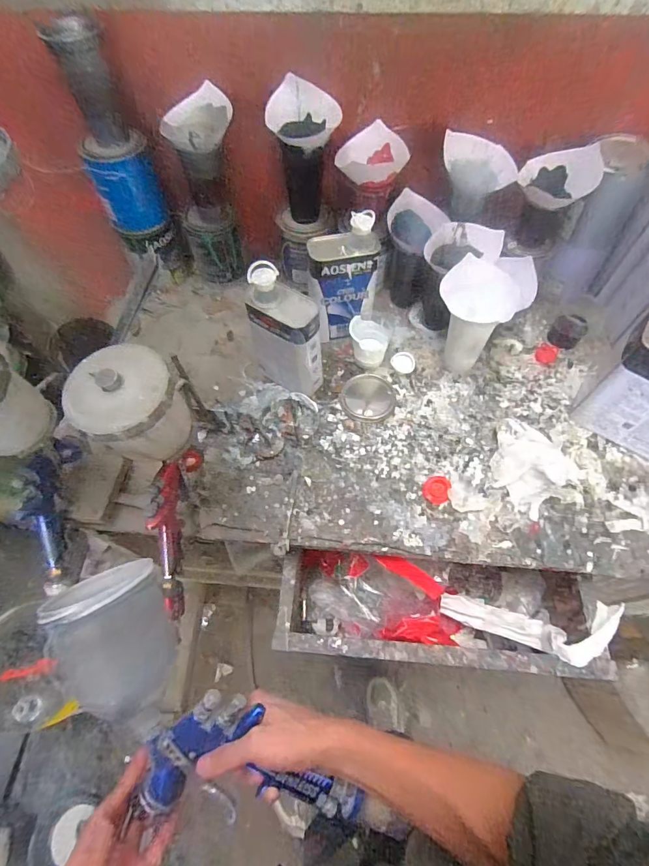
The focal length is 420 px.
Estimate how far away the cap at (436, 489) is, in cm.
64.6
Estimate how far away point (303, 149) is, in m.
0.67
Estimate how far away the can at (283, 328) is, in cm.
67.3
